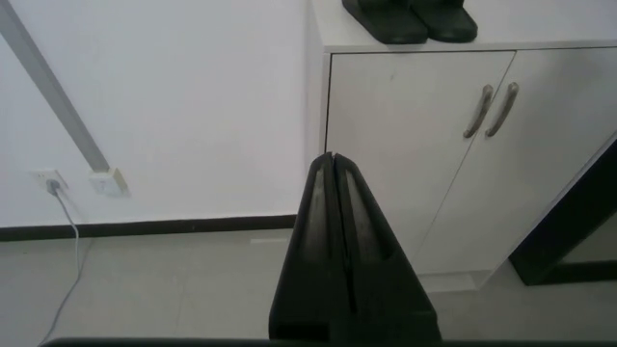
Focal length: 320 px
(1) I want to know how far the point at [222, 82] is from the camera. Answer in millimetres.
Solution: The depth is 681 mm.
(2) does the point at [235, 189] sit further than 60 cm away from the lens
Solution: yes
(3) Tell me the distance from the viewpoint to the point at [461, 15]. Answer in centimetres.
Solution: Estimated at 40.3 cm.
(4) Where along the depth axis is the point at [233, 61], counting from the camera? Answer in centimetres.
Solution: About 65.2 cm from the camera.
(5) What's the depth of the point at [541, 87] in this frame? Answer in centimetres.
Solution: The camera is 43.9 cm from the point at [541, 87].
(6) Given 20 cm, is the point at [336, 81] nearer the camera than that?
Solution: no
